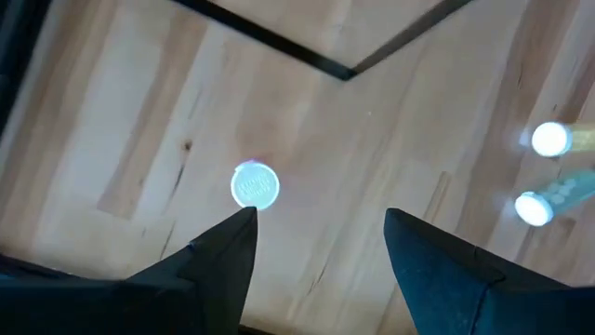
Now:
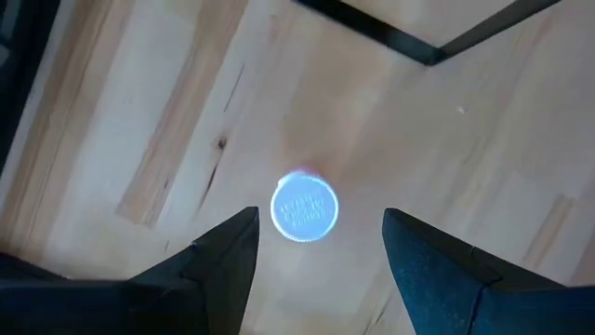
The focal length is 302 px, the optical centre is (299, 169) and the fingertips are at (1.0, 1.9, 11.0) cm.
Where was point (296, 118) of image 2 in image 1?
[246, 123]
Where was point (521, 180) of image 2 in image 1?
[415, 165]
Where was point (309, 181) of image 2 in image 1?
[258, 167]
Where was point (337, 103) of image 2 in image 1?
[278, 111]
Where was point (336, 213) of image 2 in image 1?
[277, 189]
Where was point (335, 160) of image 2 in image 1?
[278, 154]
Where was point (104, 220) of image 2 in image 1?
[86, 215]
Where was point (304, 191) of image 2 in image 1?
[255, 174]
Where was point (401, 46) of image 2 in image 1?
[325, 67]
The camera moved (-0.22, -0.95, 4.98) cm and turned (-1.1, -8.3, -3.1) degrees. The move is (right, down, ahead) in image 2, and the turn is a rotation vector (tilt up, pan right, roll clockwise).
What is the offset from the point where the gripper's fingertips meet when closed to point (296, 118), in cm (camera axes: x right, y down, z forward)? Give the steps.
Same point in image 1: (246, 123)
Lens distortion: small
Without the rotation = (246, 123) rotated by (1.1, 8.3, 3.1) degrees = (293, 116)
Disparity in x = 293 - 296 = -3 px, too small to triangulate
Depth by eye ≈ 16.9 cm
Right of the camera = (x - centre x) × depth / focal length = (296 - 299) × 16.9 / 302 = -0.2 cm
Down from the camera = (y - centre y) × depth / focal length = (118 - 169) × 16.9 / 302 = -2.9 cm
Offset = (right, down, depth) - fingertips = (-0.2, -2.9, 16.9) - (1.0, 1.9, 11.0) = (-1.2, -4.8, 5.9) cm
Is that point where the fingertips would close? no
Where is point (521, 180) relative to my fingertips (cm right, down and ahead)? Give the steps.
Same point in image 1: (415, 165)
Lens distortion: small
Without the rotation = (415, 165) rotated by (1.1, 8.3, 3.1) degrees = (469, 167)
Disparity in x = 469 - 521 = -52 px
Pixels from centre = 469 - 299 = 170 px
Depth = (focal length × move right - pixels from centre × move ahead) / disparity = (302 × (-0.22) - 170 × 4.98) / (-52) = (-66.44 - 846.6) / (-52) = -913.04 / (-52) = 17.6 cm
Right of the camera ≈ 13.1 cm
Down from the camera ≈ 0.7 cm
Offset = (right, down, depth) - fingertips = (13.1, 0.7, 17.6) - (1.0, 1.9, 11.0) = (12.1, -1.2, 6.6) cm
Is that point where the fingertips would close? no
